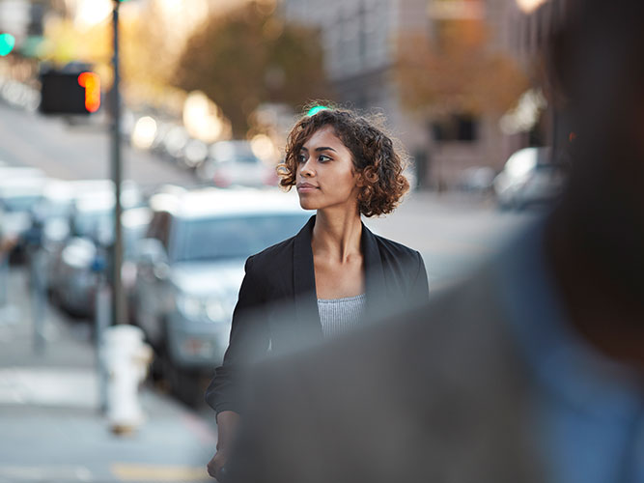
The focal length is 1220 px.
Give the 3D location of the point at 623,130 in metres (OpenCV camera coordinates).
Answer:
(0.12, -0.04, 0.49)

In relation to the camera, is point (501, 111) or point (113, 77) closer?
point (113, 77)

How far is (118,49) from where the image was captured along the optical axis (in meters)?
8.56

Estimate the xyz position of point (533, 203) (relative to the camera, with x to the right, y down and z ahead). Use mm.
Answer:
(99, -18, 572)

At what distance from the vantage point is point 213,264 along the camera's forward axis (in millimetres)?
9698

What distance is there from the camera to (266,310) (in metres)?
1.47

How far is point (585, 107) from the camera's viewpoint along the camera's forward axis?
50 cm

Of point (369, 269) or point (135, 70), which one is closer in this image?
point (369, 269)

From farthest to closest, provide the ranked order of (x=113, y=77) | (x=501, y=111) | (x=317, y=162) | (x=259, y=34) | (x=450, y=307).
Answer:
(x=259, y=34), (x=501, y=111), (x=113, y=77), (x=317, y=162), (x=450, y=307)

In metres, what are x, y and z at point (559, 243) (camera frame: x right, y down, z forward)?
(0.10, 0.00, 0.52)

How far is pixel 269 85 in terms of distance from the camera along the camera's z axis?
5900cm

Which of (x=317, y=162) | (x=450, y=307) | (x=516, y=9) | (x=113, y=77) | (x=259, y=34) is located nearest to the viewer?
(x=450, y=307)

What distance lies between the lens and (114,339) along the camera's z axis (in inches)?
344

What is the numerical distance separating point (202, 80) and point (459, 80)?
46.2 ft

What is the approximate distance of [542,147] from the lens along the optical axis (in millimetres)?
655

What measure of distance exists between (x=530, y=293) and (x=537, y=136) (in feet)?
0.61

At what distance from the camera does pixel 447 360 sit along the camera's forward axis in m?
0.54

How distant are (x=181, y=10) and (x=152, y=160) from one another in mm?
11557

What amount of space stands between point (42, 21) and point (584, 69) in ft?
34.8

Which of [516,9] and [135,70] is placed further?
[135,70]

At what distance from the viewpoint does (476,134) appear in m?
53.0

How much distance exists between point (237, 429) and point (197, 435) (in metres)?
7.93

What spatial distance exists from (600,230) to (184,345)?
29.2ft
